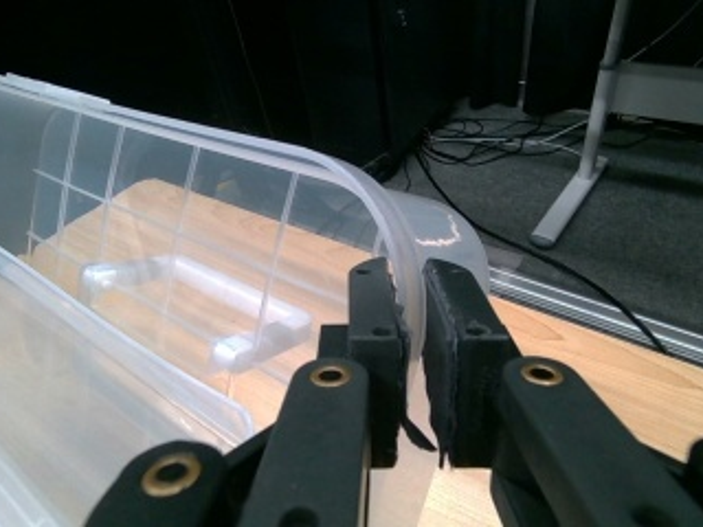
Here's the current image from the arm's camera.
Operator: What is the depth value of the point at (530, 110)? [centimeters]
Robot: 191.7 cm from the camera.
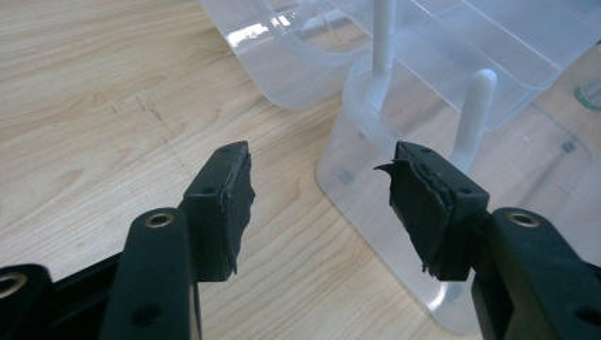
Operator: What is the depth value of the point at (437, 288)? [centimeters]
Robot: 23.0 cm from the camera.
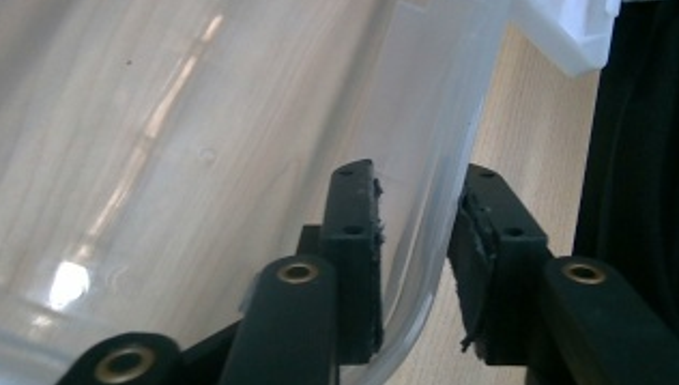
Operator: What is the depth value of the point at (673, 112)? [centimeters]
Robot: 22.4 cm from the camera.
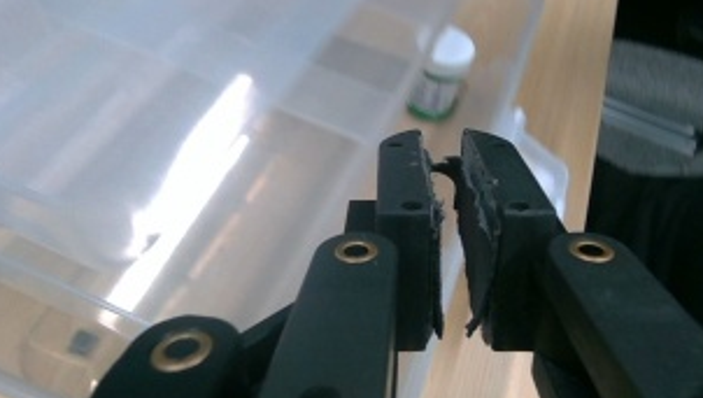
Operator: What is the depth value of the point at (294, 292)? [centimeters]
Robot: 28.6 cm from the camera.
